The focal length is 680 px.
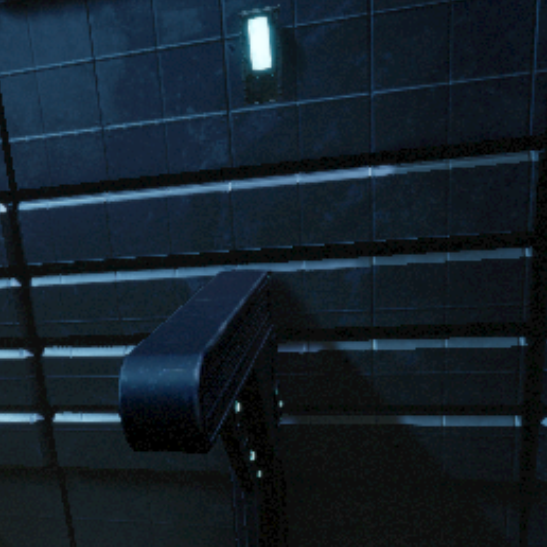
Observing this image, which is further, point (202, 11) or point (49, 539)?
point (49, 539)

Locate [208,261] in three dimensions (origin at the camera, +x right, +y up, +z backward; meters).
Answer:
(-0.82, 0.10, -8.24)

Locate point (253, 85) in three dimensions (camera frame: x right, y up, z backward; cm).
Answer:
(-29, 197, -785)

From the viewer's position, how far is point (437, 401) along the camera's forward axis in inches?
314

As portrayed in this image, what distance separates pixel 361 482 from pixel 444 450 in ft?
3.61

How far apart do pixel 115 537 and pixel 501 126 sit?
701 cm

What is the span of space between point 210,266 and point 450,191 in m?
2.68

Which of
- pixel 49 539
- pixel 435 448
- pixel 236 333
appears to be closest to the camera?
pixel 236 333

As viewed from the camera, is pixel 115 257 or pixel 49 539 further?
pixel 49 539

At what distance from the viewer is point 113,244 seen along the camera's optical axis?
26.7ft

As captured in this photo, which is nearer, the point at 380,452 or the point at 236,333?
the point at 236,333

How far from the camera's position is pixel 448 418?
26.5 ft

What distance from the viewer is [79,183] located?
8.27 metres

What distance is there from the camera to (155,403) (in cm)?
448

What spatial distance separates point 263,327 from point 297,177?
1684 millimetres

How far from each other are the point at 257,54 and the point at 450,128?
2138mm

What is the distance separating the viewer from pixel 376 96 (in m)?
7.73

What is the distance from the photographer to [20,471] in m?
9.12

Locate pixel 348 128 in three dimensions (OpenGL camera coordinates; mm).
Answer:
(721, 1472, -7813)

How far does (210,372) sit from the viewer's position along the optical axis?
4856 millimetres

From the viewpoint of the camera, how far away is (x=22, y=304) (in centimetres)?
848

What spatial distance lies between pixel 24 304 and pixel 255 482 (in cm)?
376

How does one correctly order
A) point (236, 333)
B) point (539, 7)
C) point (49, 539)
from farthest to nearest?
point (49, 539) > point (539, 7) > point (236, 333)
